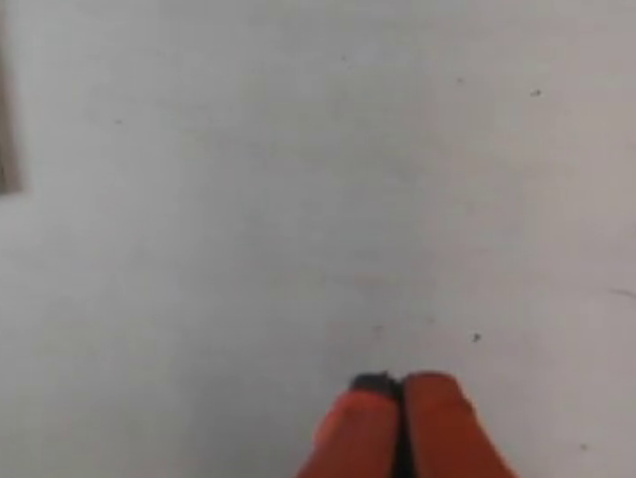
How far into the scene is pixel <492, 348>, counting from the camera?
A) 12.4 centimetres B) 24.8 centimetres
B
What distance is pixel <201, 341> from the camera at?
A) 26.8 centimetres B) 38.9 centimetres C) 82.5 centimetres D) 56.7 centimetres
A
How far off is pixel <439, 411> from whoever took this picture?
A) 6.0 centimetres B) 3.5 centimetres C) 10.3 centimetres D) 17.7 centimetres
C
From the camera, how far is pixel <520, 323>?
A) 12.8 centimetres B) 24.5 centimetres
B
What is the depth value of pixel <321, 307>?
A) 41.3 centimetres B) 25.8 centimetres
B
